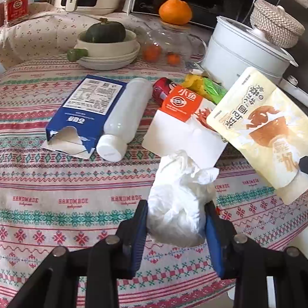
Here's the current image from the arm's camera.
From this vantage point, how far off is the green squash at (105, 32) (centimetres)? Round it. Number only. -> 31
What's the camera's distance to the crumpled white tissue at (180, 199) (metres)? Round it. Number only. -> 0.11
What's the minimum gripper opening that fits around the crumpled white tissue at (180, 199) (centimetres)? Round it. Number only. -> 4
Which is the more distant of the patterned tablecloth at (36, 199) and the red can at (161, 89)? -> red can
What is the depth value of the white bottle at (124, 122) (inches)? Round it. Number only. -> 9
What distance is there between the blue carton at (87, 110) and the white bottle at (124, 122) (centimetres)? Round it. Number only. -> 7
